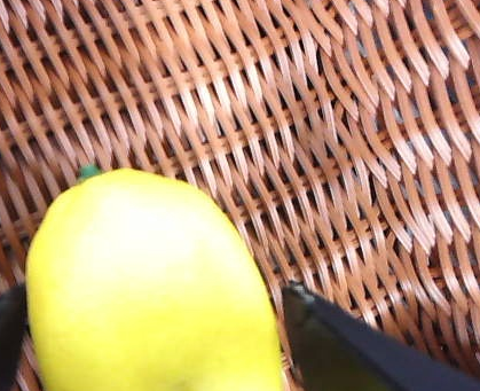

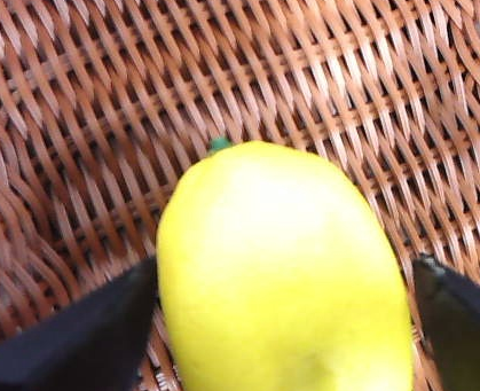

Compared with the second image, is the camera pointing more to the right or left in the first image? right
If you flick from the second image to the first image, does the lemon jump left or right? left
